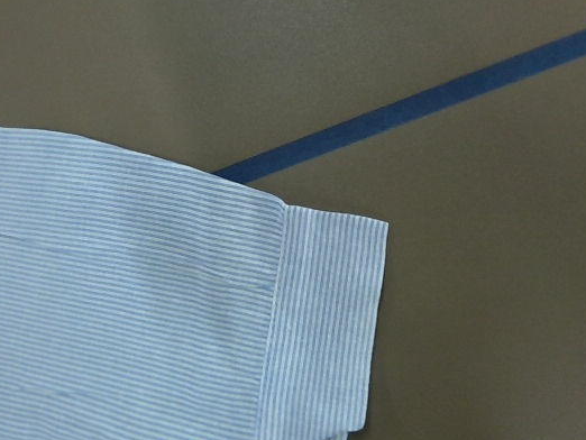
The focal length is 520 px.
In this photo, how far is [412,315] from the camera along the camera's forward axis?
0.708ft

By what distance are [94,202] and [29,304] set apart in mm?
58

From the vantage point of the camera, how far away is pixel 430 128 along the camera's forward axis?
0.706 feet

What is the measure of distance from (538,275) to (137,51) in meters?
0.20

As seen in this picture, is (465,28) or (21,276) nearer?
(465,28)

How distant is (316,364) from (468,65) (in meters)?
0.14

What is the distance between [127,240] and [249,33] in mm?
109

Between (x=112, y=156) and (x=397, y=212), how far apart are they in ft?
0.43

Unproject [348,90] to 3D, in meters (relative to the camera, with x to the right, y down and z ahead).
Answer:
(0.024, -0.056, 0.222)

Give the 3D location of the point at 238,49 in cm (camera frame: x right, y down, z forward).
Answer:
(-2.4, -7.6, 23.2)

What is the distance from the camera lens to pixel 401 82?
21.8 cm

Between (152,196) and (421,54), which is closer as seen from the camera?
(421,54)

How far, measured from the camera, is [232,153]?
23.2 centimetres

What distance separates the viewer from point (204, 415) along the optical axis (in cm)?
22.4

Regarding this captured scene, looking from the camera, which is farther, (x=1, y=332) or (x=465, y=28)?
(x=1, y=332)

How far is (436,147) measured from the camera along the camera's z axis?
0.21 metres

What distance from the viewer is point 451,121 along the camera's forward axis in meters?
0.21

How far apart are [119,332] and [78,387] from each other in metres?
0.03

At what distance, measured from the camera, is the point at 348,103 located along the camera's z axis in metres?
0.22

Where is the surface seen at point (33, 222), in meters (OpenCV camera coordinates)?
(-0.122, 0.001, 0.250)

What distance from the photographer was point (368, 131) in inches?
8.67
